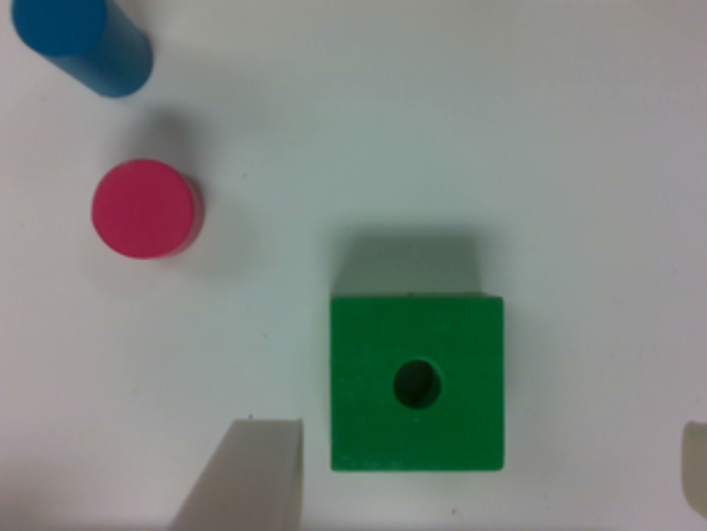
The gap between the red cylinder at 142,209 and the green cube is 54 mm.
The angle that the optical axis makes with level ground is 87 degrees.
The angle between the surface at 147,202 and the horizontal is 1 degree.
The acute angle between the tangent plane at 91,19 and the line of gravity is 86 degrees.
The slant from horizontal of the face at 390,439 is 1 degree.
